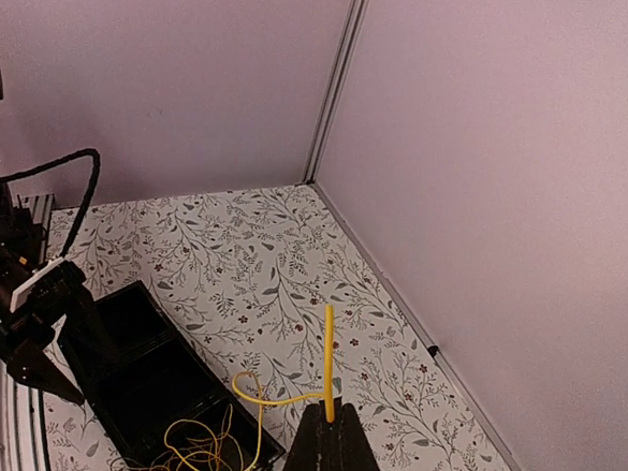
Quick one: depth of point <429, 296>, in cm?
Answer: 72.1 cm.
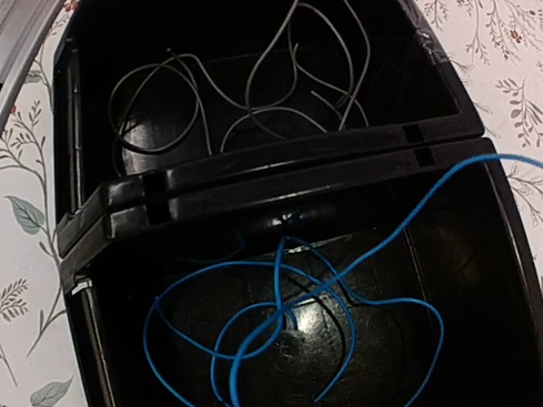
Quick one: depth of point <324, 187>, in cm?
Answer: 11.5 cm.
